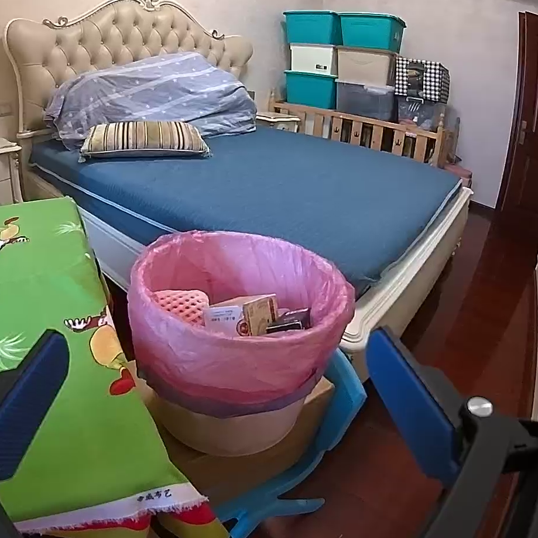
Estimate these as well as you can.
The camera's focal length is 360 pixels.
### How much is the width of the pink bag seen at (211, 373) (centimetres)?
About 21.7 centimetres across.

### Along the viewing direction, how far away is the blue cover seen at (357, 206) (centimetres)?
The depth is 109.2 centimetres.

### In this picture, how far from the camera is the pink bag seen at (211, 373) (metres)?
Around 0.301 metres.

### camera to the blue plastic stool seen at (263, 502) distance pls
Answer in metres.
Its depth is about 0.523 metres.

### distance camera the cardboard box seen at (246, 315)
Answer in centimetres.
37.1 centimetres from the camera.

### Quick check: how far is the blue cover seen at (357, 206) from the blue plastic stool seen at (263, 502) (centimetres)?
Straight line: 88.7 centimetres.

